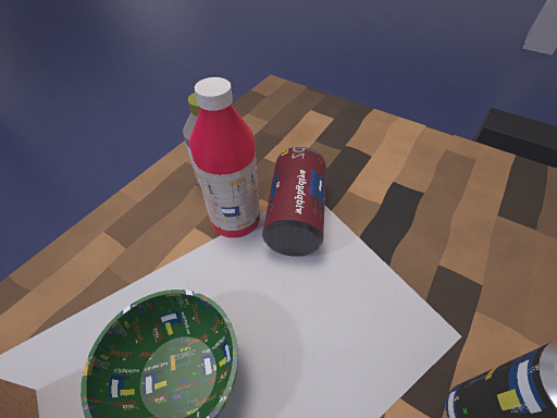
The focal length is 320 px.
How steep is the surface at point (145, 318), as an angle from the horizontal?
About 74°

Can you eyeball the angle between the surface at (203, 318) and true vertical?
About 24°

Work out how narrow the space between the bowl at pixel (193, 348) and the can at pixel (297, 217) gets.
About 9.1 centimetres

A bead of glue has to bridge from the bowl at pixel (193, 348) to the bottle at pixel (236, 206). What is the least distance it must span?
About 9.7 centimetres

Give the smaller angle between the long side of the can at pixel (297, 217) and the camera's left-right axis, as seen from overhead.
About 83°

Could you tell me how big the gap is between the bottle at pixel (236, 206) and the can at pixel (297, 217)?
About 1.2 centimetres

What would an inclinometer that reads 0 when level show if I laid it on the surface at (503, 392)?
About 90°

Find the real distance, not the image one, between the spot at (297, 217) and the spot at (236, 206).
About 6.8 centimetres

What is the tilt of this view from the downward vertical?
About 39°

